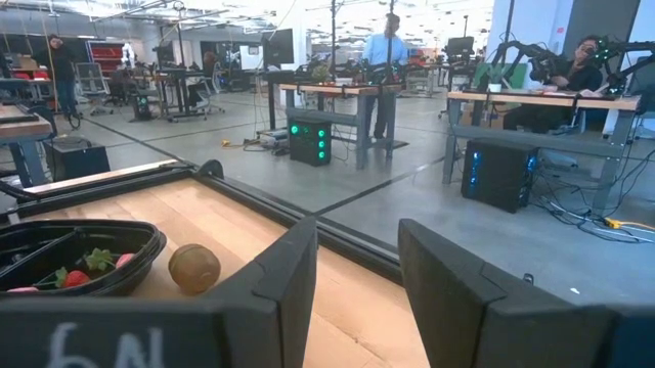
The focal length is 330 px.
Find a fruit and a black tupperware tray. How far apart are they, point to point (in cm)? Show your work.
Fruit: pixel (194, 265), depth ≈ 38.0 cm
Black tupperware tray: pixel (46, 245), depth ≈ 40.9 cm
Offset across the image ≈ 19.9 cm
Depth offset = 40.9 - 38.0 = 2.9 cm
Distance = √(offset across the image² + depth offset²) = √(19.9² + 2.9²) = 20.1 cm
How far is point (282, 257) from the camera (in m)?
0.074
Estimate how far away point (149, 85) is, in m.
5.122
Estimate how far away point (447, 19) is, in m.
4.584
